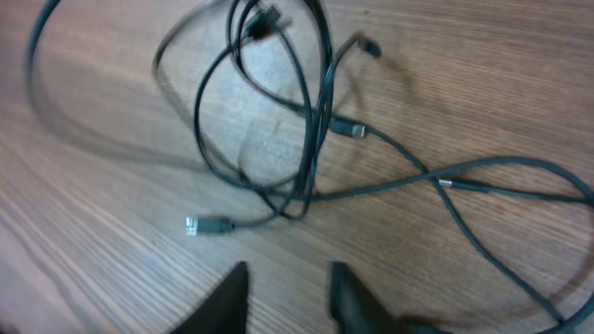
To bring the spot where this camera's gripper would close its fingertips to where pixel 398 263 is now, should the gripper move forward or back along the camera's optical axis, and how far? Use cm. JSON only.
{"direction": "forward", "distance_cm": 10.5}

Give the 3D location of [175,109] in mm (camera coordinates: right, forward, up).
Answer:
(-111, 283, 53)

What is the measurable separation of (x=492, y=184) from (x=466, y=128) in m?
0.037

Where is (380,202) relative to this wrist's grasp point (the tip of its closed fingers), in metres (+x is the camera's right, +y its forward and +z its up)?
(0.060, 0.112, 0.010)

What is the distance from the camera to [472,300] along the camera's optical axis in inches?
7.18

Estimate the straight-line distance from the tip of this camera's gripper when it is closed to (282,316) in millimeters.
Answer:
158

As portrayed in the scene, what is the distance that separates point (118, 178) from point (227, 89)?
0.154m

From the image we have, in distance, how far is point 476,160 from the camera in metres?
0.185

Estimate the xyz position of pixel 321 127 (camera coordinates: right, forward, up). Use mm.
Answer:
(21, 225, 29)

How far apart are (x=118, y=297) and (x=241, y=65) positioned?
0.259 meters

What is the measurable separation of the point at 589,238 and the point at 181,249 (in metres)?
0.287

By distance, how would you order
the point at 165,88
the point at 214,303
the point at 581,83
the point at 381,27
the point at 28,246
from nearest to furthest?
the point at 214,303, the point at 581,83, the point at 381,27, the point at 165,88, the point at 28,246

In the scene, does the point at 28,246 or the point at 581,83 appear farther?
the point at 28,246

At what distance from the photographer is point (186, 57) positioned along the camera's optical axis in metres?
0.282

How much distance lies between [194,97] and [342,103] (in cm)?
13.9

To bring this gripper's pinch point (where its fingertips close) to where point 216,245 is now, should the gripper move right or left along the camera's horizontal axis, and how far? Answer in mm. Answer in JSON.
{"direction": "left", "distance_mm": 66}

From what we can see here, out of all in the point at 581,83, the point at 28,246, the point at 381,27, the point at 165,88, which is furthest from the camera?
the point at 28,246

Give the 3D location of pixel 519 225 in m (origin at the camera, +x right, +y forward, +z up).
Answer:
(0.133, 0.175, -0.035)

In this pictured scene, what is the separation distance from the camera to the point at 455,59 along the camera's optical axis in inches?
7.63

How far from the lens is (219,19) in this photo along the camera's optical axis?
0.270 m

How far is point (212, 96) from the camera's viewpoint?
0.879 ft

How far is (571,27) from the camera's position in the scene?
6.75 inches

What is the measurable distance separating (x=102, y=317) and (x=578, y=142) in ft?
1.375

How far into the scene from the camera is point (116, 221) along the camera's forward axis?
0.306 meters

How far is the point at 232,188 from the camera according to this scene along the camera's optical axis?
0.833 feet

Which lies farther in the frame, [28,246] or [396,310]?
[28,246]
